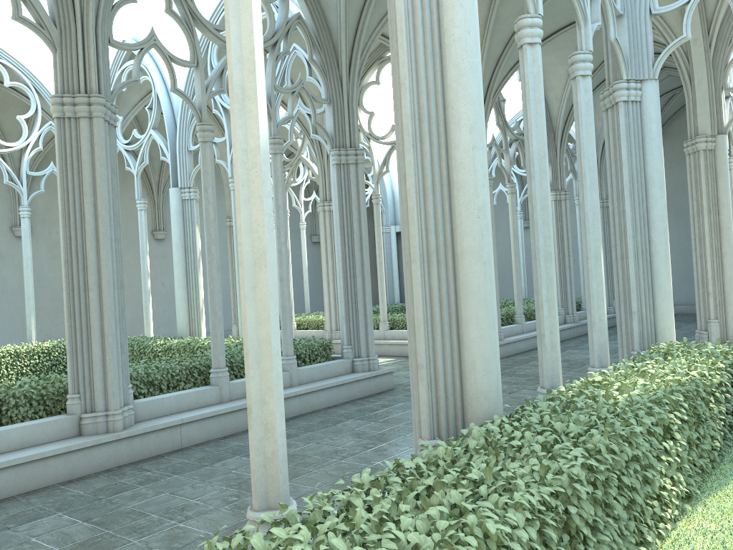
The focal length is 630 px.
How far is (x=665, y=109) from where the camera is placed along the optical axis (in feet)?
73.4

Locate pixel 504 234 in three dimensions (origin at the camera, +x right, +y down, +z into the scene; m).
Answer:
(6.03, -1.77, 27.78)

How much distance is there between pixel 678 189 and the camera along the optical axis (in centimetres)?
2339

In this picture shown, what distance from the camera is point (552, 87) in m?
17.1

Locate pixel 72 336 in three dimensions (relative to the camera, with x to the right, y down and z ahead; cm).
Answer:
(-319, 67, 690)

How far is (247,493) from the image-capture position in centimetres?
568

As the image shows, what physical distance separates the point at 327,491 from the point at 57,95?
16.6 feet

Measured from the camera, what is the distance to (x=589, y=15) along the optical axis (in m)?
6.56

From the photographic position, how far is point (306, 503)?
210 inches

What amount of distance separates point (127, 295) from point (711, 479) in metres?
19.4

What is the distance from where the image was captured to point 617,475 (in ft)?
11.6

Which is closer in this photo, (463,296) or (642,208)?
(463,296)

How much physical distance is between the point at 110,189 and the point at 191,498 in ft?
11.7

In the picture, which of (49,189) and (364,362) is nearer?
(364,362)

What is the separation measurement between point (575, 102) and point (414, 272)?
3.67 metres

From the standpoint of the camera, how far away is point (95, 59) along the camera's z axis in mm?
7071

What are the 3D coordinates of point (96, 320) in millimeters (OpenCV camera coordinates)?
(-2949, 497, 6946)

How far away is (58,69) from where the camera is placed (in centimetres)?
701

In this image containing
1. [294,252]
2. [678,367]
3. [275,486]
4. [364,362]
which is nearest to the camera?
[275,486]

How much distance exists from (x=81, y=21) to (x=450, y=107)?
510 cm

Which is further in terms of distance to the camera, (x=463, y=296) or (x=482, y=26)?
(x=482, y=26)

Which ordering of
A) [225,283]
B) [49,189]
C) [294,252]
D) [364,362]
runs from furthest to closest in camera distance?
[294,252]
[225,283]
[49,189]
[364,362]

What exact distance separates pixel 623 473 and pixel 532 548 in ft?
4.43
